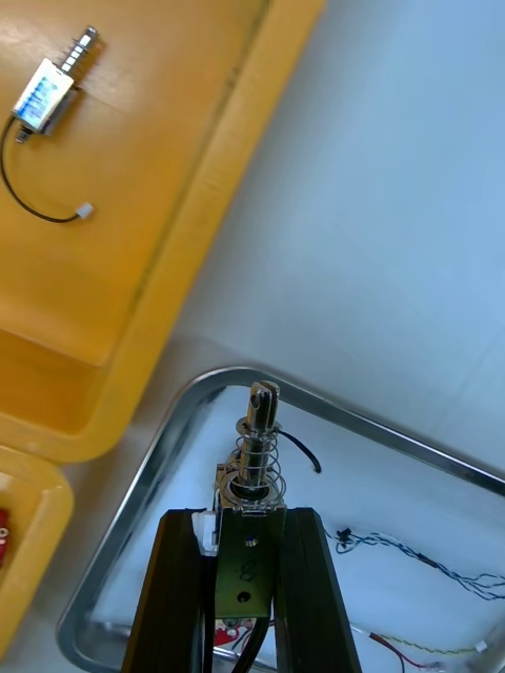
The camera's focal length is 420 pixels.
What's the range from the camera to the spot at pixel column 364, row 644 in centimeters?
Depth: 34.0cm.
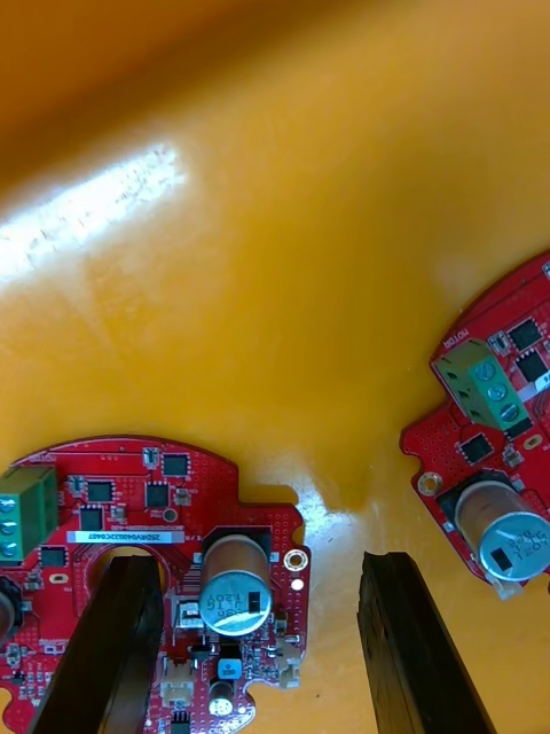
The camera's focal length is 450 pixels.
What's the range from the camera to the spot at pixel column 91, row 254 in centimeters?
Depth: 9.5cm.
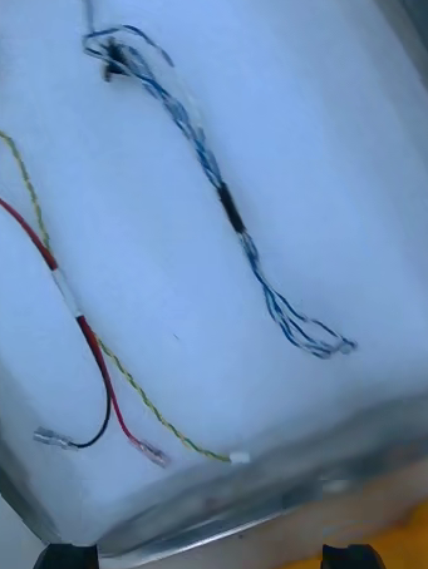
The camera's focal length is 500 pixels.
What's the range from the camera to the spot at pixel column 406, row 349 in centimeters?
Depth: 19.9cm.
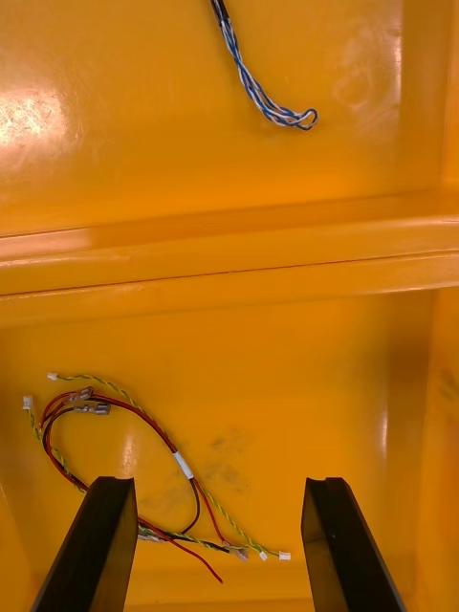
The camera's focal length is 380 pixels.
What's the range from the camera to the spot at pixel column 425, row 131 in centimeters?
Depth: 19.4cm.
